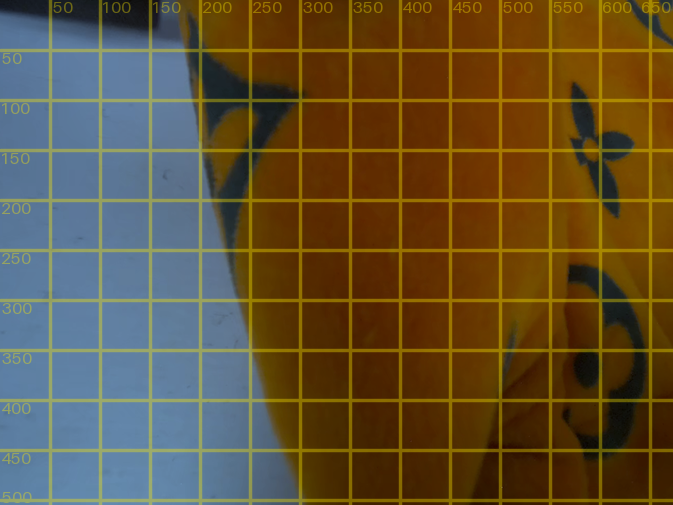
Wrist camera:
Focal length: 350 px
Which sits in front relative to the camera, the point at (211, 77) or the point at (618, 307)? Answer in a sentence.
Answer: From the camera's viewpoint, the closer of the point at (211, 77) and the point at (618, 307) is the point at (211, 77).
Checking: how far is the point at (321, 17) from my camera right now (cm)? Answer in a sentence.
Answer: The estimated depth of the point at (321, 17) from the camera is 6.7cm.
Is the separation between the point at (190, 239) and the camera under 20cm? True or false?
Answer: true
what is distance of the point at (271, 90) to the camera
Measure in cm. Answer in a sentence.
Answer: From the lens, the point at (271, 90) is about 6.9cm away.
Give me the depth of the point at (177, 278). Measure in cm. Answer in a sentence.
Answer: The point at (177, 278) sits 12.9cm from the camera.
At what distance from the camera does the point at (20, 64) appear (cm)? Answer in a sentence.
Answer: Judging by eye, the point at (20, 64) is 13.6cm from the camera.
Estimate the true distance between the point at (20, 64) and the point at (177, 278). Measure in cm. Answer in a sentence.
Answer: The point at (177, 278) lies at a distance from the point at (20, 64) of about 9.1cm.
